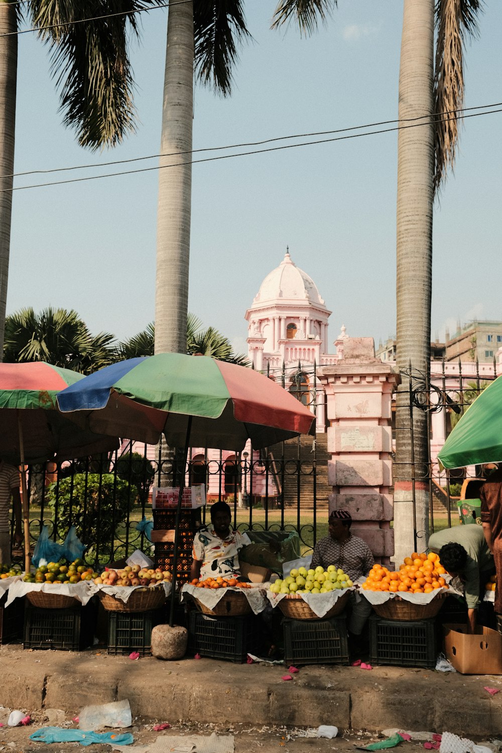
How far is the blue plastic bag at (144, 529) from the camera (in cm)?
762.5
